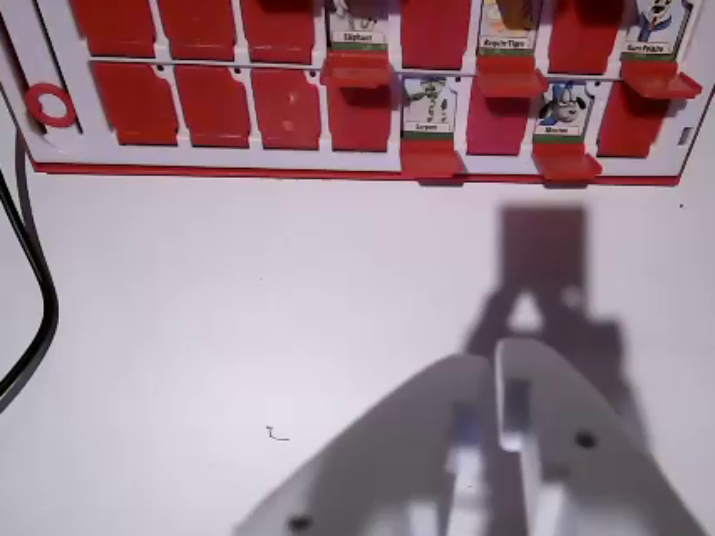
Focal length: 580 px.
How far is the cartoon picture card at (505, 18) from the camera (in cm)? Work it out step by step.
Real size ≈ 2.3 cm
Endpoints: (483, 16), (538, 22)
Apparent size = √((538 - 483)² + (22 - 16)²) = 55 px
Distance = focal length × real size / apparent size = 580 × 2.3 / 55 = 24.3 cm
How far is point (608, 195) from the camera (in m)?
0.296
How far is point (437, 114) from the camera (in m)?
0.264
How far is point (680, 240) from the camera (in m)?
0.297
